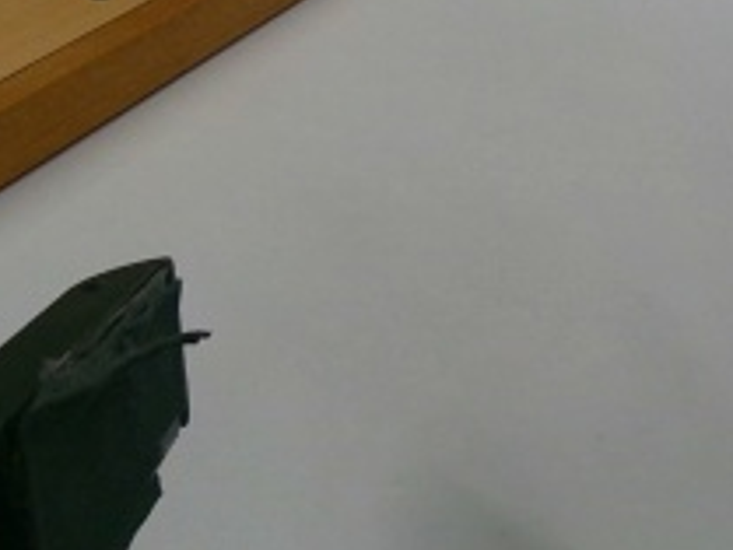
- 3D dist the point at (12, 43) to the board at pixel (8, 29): 6 mm.
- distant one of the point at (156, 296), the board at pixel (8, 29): The board at pixel (8, 29).
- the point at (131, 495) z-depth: 81 mm.
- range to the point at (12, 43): 200 mm.
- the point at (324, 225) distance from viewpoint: 189 mm.
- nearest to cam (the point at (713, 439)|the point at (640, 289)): The point at (713, 439).
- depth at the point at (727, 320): 170 mm.
